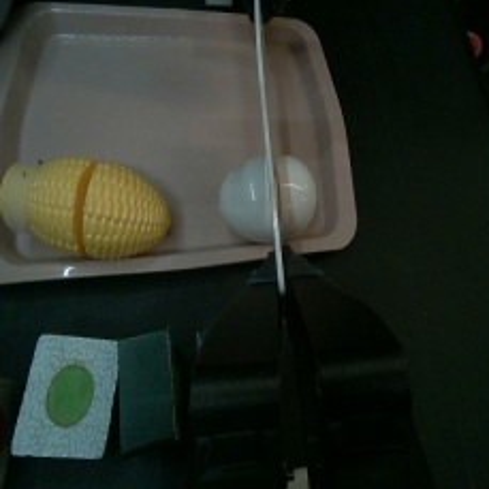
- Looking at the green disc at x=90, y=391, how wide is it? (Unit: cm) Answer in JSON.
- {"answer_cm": 1.5}
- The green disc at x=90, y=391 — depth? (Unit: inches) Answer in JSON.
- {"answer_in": 4.8}
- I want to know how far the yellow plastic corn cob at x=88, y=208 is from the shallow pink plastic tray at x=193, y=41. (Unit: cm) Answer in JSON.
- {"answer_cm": 12.2}
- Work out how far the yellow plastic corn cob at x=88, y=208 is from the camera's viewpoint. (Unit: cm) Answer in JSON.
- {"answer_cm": 13.9}
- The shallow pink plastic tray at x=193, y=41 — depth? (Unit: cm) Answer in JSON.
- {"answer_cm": 22.3}
